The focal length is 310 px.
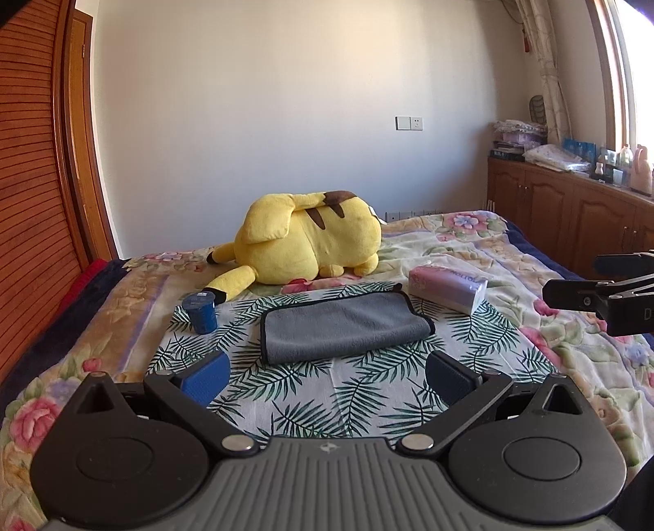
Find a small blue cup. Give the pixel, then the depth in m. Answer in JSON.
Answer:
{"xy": [199, 312], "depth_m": 0.530}

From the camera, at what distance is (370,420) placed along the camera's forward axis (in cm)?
36.3

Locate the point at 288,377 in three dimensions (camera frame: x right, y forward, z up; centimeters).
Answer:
(-6.3, 44.5, -14.3)

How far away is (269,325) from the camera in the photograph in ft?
1.82

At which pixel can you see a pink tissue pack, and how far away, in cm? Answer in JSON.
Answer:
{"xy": [447, 286], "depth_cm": 57.1}

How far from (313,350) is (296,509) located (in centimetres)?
44.0

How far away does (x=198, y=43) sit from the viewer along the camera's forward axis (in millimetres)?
1197

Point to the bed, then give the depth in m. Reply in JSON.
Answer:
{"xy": [531, 253], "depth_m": 0.845}

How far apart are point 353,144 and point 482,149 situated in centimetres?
88.5

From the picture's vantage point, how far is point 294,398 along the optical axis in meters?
0.40

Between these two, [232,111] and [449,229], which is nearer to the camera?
[449,229]

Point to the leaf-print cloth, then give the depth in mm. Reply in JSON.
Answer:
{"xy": [310, 392], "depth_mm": 413}

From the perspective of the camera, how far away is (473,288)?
540 mm

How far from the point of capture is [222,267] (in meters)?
0.88

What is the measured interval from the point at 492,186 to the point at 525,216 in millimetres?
383

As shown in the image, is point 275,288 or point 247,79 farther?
point 247,79

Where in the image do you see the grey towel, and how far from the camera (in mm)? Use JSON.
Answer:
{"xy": [346, 326], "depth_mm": 537}

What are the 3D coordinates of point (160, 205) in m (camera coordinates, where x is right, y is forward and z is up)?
(-1.024, 1.597, 0.471)

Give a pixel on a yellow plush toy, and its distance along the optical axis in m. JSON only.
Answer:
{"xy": [307, 241], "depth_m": 0.751}

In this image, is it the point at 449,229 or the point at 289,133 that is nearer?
the point at 449,229

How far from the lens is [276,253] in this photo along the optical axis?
28.28 inches

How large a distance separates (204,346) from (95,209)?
5.061ft

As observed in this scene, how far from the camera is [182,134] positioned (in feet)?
4.71
